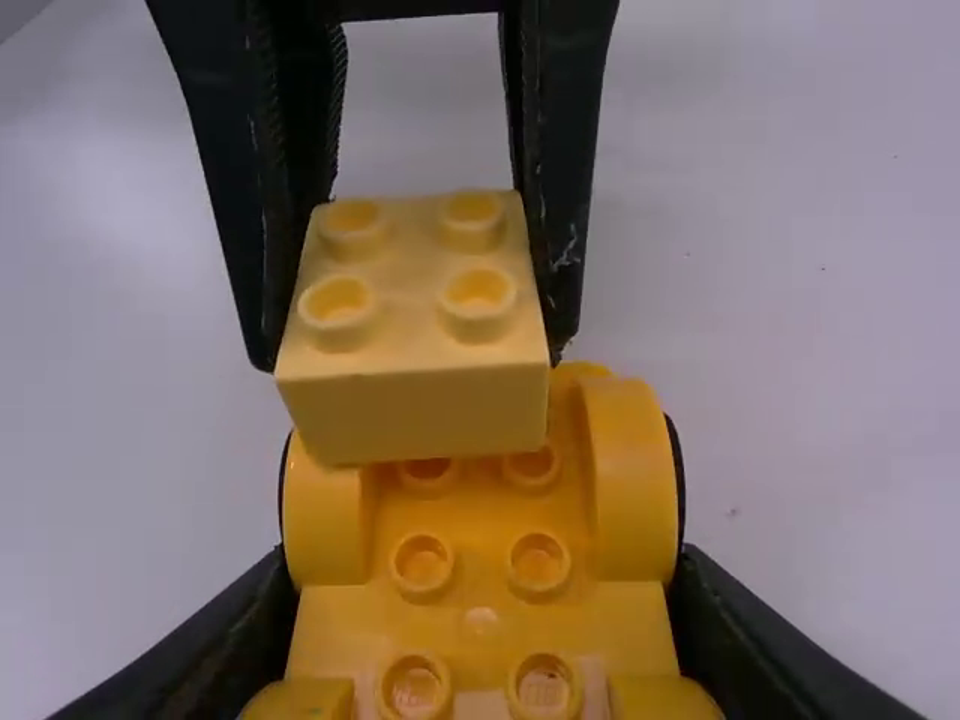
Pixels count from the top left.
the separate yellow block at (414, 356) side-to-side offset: 0.9 cm left
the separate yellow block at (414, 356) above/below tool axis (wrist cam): 4.2 cm up
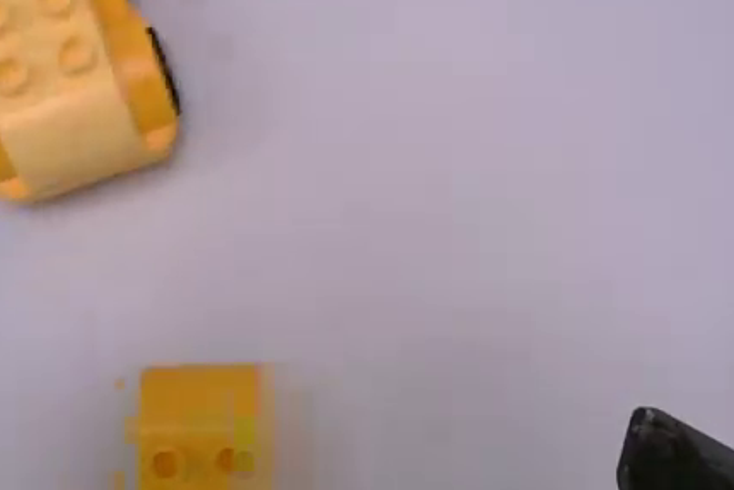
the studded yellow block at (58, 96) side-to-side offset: 5.8 cm left
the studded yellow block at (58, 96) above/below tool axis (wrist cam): 2.5 cm up
